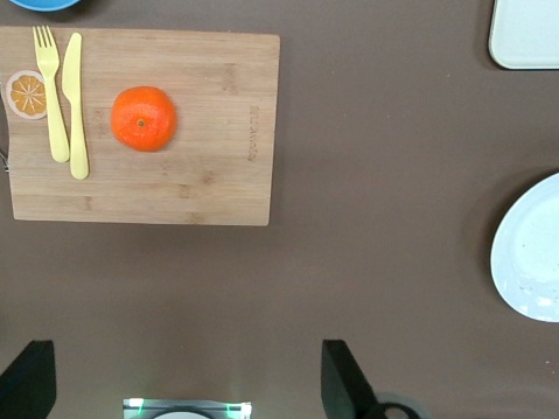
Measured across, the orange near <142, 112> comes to 7 cm.
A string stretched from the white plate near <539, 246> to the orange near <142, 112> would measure 56 cm.
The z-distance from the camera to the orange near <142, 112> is 49 cm.
